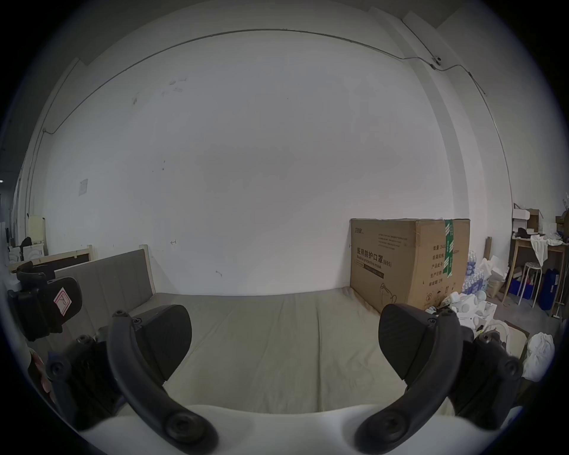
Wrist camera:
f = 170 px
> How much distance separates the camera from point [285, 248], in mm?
About 1089 mm from the camera.
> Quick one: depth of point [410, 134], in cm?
I'd say 112.4 cm.
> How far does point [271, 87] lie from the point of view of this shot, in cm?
101.9 cm.
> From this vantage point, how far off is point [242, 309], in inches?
Its depth is about 34.6 in.
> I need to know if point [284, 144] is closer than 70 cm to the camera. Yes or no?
No
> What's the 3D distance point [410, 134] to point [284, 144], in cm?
Roughly 121.3 cm in a straight line.
